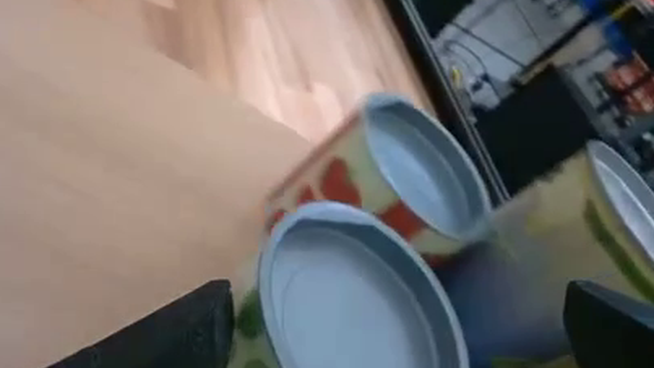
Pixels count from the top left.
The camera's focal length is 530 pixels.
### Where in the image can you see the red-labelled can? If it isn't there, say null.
<414, 180>

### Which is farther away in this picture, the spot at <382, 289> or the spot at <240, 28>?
the spot at <240, 28>

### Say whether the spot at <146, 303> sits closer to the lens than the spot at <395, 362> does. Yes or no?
no

